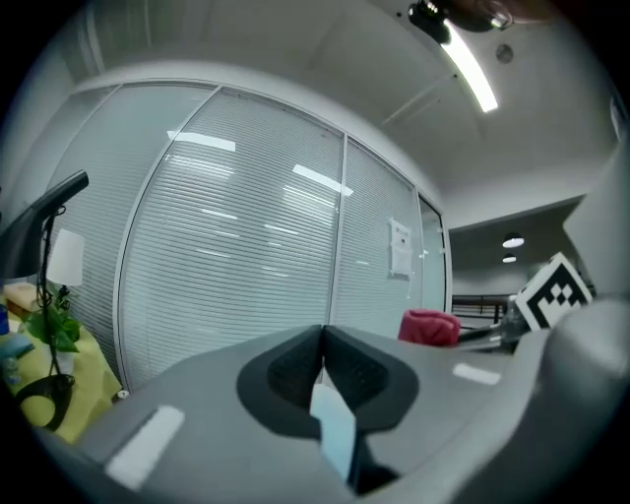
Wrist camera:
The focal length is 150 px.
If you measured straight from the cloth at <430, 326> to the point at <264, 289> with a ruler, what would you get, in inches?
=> Around 27 inches, point to point.
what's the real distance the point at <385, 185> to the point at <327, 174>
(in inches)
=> 26 inches or so.
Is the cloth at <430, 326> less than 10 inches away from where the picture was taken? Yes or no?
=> Yes.
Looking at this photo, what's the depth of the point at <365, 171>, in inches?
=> Somewhere near 46 inches.
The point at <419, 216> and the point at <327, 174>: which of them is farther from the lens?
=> The point at <419, 216>, by depth.
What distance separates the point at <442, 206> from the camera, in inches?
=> Roughly 81 inches.
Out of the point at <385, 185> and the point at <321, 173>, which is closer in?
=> That's the point at <321, 173>.
